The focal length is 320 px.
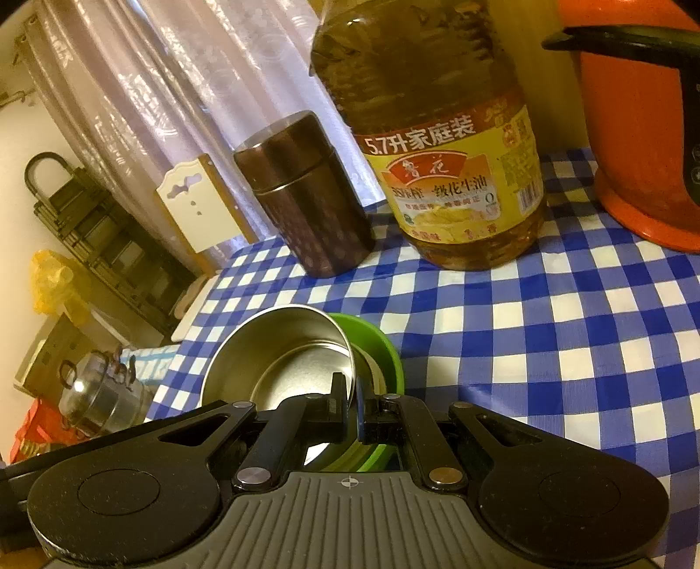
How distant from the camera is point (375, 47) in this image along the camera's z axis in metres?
0.18

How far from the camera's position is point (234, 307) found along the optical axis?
18.72 inches

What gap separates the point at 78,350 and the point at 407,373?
149.7cm

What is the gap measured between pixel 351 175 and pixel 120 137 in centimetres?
130.1

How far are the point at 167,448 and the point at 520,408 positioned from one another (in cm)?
22.1

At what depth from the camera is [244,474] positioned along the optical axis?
2.23 inches

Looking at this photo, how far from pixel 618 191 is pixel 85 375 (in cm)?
118.2

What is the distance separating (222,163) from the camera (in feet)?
4.35

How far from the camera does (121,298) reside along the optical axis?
1637 mm

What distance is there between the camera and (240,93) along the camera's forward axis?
44.13 inches

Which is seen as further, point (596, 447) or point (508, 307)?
point (508, 307)

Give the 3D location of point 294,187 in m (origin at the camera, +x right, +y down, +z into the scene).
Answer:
(-0.062, -0.128, 0.345)

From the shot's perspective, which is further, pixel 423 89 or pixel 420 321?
pixel 420 321

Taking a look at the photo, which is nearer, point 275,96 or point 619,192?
point 619,192

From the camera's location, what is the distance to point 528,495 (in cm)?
4.7

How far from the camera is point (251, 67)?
3.368ft

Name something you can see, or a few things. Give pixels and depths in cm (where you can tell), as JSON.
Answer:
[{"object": "steel bowl", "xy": [280, 363], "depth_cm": 22.0}, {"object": "large oil bottle", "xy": [451, 175], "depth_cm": 23.6}, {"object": "green bowl", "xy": [385, 350], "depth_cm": 20.0}, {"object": "lidded steel pot", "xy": [96, 394], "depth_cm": 68.6}, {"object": "brown canister", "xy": [306, 197], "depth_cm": 35.5}, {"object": "red cooker", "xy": [648, 131]}]

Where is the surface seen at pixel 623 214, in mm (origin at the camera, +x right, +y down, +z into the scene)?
(283, -92, 241)
